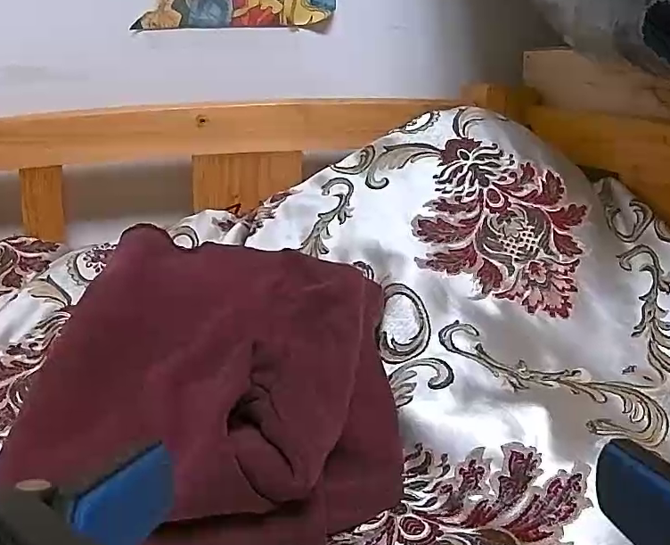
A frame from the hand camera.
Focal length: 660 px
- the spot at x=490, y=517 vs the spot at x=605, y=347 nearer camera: the spot at x=490, y=517
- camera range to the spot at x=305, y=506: 12.4 inches
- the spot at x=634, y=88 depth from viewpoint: 23.0 inches
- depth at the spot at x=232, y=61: 29.5 inches
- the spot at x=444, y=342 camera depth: 17.5 inches
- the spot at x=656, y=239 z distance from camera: 19.8 inches
